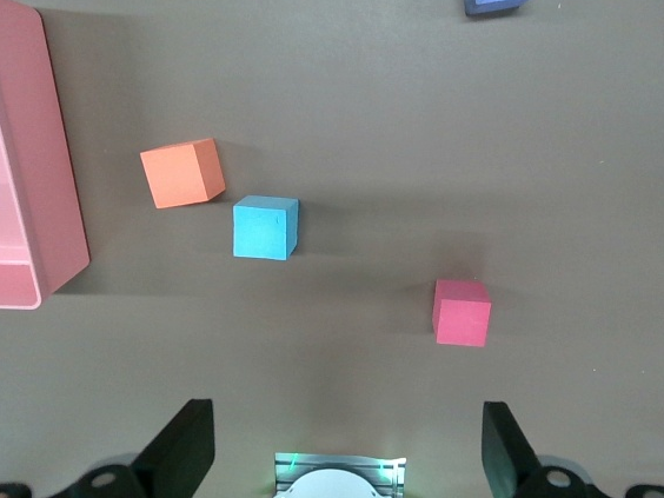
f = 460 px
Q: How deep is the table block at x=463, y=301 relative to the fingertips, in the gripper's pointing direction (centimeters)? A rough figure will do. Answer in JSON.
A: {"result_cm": 36}
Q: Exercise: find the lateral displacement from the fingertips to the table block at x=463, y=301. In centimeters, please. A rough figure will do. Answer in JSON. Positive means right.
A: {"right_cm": 11}
